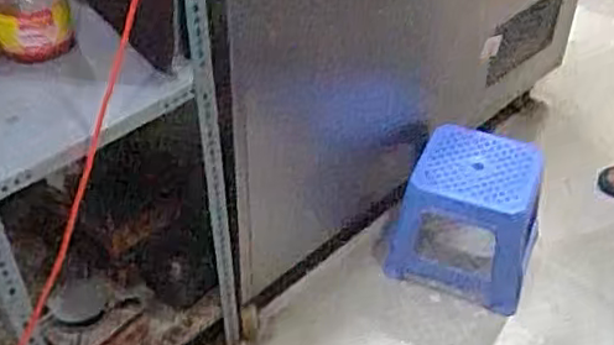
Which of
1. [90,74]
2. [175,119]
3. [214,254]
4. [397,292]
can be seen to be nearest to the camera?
[90,74]

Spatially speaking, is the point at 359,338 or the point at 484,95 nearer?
the point at 359,338

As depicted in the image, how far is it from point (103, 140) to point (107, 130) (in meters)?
0.03

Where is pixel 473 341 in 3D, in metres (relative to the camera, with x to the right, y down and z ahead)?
(0.334, 0.341, 1.626)

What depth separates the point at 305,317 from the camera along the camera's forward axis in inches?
65.00

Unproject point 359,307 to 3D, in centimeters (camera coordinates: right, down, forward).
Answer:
(10.9, 28.3, 167.2)

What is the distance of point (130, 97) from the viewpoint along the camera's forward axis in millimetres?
1100

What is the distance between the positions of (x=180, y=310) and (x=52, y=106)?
1.788ft

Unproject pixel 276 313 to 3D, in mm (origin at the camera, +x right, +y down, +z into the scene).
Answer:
(-65, 295, 1654)

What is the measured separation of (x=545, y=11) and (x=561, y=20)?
8.5 centimetres

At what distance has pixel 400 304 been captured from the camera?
1.69 metres

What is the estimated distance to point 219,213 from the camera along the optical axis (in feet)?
4.97

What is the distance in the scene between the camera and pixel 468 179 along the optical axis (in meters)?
1.65

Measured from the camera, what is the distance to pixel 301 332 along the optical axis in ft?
5.36

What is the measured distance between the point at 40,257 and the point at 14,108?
2.378 feet

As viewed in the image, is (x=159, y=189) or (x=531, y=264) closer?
(x=159, y=189)

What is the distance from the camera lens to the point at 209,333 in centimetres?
149.7

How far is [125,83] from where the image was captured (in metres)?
1.08

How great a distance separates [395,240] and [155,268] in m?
0.56

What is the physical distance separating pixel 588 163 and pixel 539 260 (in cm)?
40.0

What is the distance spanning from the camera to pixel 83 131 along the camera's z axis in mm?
1086

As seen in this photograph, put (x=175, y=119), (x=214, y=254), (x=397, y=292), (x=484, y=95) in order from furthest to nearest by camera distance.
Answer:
(x=484, y=95), (x=397, y=292), (x=214, y=254), (x=175, y=119)
